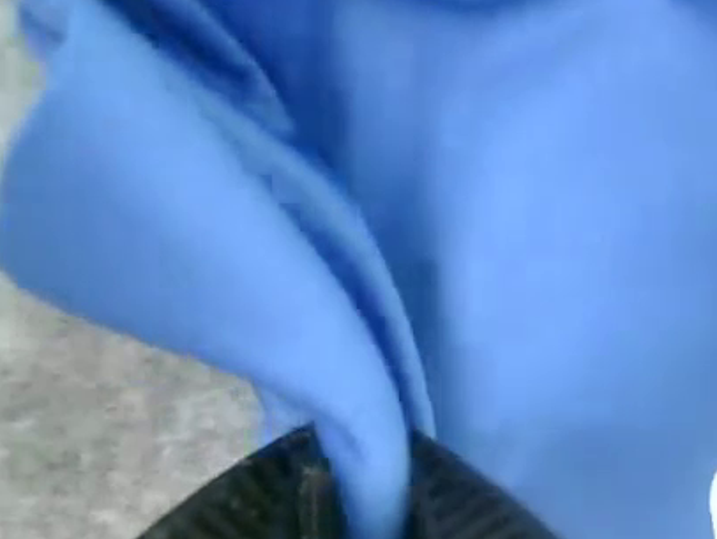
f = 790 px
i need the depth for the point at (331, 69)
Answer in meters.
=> 0.122m
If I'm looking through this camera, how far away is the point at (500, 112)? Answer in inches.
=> 4.9in
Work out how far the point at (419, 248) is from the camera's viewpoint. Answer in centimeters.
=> 13.0cm
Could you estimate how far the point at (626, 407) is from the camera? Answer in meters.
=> 0.139m
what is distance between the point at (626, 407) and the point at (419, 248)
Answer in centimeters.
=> 4.8cm
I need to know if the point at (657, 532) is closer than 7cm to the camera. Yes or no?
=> No
